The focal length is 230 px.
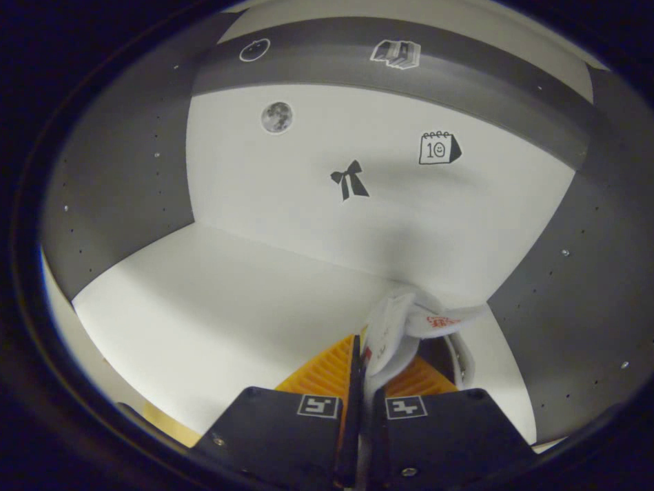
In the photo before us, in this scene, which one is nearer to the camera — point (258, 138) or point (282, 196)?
point (258, 138)

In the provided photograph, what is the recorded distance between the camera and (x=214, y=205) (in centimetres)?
30.6

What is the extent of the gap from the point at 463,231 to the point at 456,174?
7.4 cm

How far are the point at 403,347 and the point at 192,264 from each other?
0.857ft

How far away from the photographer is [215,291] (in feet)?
0.697

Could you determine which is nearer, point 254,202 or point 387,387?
point 387,387

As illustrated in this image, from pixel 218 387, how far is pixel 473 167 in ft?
0.997

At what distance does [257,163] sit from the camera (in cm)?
24.2

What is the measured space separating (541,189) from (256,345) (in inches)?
12.82

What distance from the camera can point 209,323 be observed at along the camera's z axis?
17.1 cm

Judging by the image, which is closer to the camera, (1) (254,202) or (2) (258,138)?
(2) (258,138)

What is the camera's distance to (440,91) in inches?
5.15

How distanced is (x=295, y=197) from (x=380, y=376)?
0.225 metres

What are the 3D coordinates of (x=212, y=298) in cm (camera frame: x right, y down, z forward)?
(-12.2, 6.0, 20.2)

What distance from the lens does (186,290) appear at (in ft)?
0.662

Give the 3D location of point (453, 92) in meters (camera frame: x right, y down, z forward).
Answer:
(0.102, -0.160, 0.127)

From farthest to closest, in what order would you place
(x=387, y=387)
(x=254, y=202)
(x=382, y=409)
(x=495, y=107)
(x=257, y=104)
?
(x=254, y=202) → (x=257, y=104) → (x=495, y=107) → (x=387, y=387) → (x=382, y=409)

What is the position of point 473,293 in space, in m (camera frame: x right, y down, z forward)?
(0.201, 0.077, 0.252)

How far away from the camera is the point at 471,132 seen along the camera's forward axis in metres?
0.145

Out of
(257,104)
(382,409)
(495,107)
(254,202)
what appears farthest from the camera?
(254,202)

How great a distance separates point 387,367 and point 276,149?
249 millimetres

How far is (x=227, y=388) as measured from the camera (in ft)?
0.376

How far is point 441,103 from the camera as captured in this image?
5.46 inches
